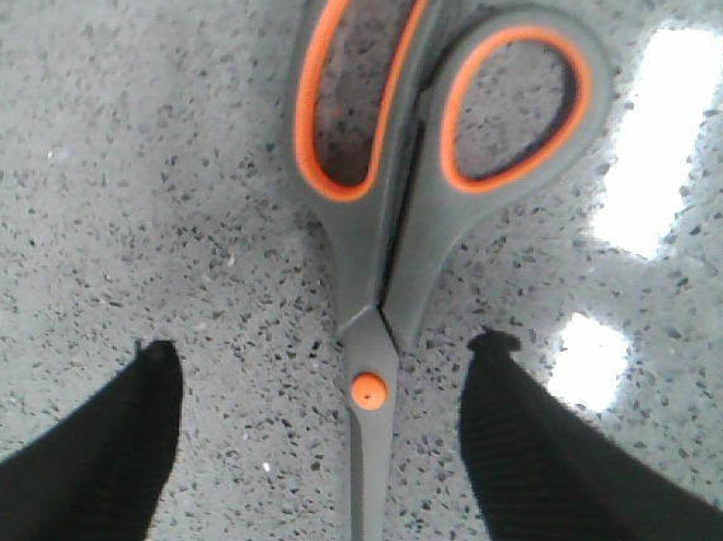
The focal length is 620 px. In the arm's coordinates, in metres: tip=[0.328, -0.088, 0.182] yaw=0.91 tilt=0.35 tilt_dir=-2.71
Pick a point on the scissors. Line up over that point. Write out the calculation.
Scissors: pixel (393, 222)
Going straight down, the gripper lands at: (385, 294)
Offset right in the image ≈ 0.000 m
Offset up in the image ≈ 0.019 m
Image right, in the arm's axes = (cos(yaw), sin(yaw)) = (cos(0.91), sin(0.91)) = (0.614, 0.790)
Image up, in the arm's axes = (-sin(yaw), cos(yaw)) = (-0.790, 0.614)
Move = offset right * image right + offset up * image up = 0.000 * (0.614, 0.790) + 0.019 * (-0.790, 0.614) = (-0.015, 0.012) m
New position = tip + move = (0.328, -0.088) + (-0.015, 0.012) = (0.313, -0.076) m
Length of the move = sqrt((-0.015)^2 + 0.012^2) = 0.019 m
Lined up already (within 0.02 m)? 0.019 < 0.02, so yes
